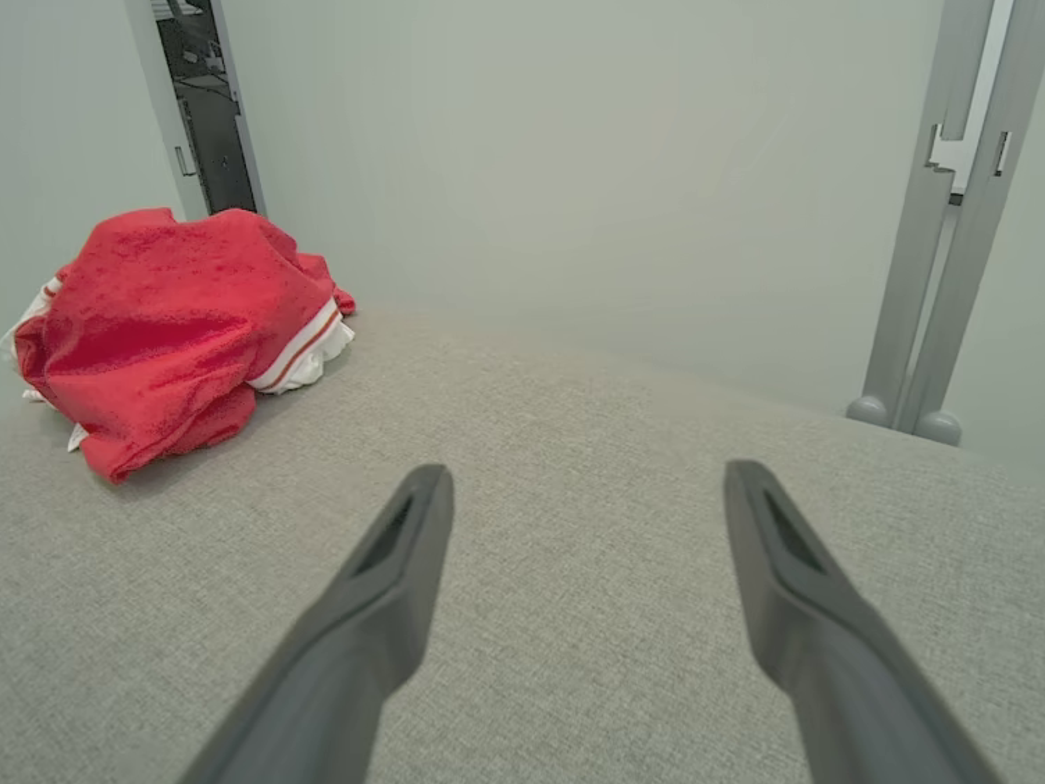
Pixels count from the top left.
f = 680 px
Does the red garment measure wider than 0.074 m across? Return a boolean.
True
Compute the depth of the red garment in camera coordinates. I need it in m. Digits only.
0.393
